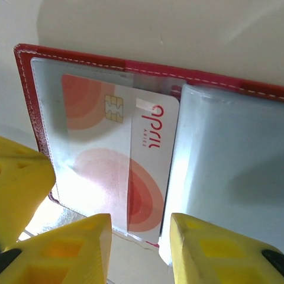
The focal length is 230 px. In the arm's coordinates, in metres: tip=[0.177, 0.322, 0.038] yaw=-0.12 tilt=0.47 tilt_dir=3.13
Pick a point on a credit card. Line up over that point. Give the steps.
Credit card: at (121, 160)
Spot straight below the gripper: (160, 194)
Gap right in the image: about -0.021 m
Gap up in the image: about 0.015 m
Image right, in the arm's axes = (cos(yaw), sin(yaw)) = (cos(-0.12), sin(-0.12)) = (0.993, -0.120)
Image up, in the arm's axes = (-sin(yaw), cos(yaw)) = (0.120, 0.993)
Move = gap right * image right + gap up * image up = -0.021 * (0.993, -0.120) + 0.015 * (0.120, 0.993) = (-0.019, 0.017) m
New position = tip + move = (0.177, 0.322) + (-0.019, 0.017) = (0.158, 0.339) m
Distance to move = sqrt((-0.019)^2 + 0.017^2) = 0.025 m
Lined up before moving (within 0.02 m)? 0.025 >= 0.02, so no
